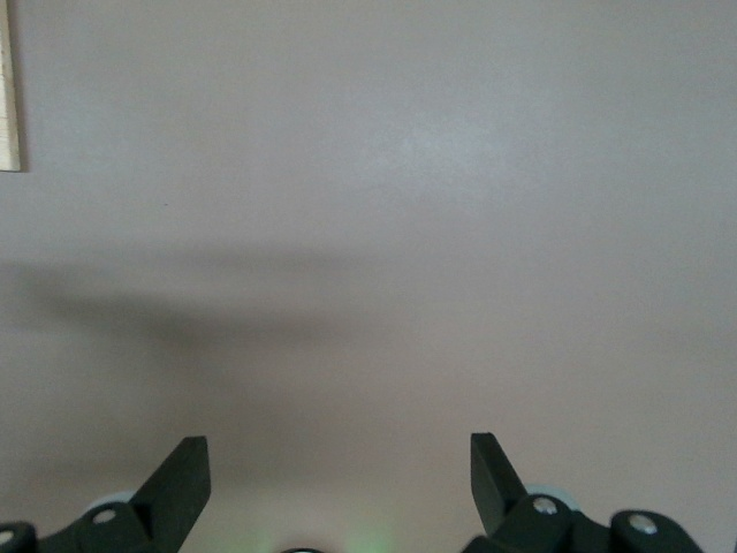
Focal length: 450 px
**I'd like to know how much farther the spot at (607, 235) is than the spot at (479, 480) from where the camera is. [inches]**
17.7 inches.

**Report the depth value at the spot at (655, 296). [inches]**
24.1 inches.

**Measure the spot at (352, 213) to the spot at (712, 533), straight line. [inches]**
29.0 inches.

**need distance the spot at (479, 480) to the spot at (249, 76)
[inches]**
21.7 inches.

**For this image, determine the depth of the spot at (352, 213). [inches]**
23.1 inches.

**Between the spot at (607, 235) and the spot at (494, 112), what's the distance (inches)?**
8.9 inches.

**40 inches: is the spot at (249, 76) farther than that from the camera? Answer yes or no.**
No.

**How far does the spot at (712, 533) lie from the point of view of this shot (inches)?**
27.0 inches.

